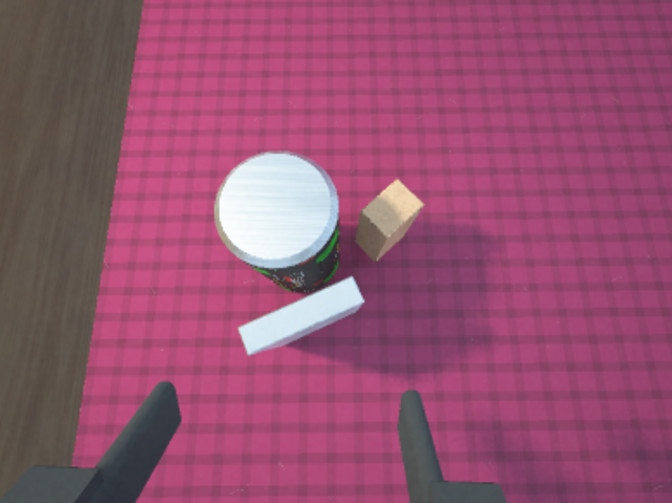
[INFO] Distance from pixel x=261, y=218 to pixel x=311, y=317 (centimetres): 5.8
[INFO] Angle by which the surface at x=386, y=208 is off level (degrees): 0
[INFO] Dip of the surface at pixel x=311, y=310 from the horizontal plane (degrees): 0
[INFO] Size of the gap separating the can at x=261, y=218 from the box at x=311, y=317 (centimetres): 1.5
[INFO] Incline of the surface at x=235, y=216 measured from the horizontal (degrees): 0
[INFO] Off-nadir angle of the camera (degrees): 14
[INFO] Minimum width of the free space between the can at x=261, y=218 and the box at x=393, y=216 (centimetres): 1.6
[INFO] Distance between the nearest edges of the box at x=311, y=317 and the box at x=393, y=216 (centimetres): 3.7
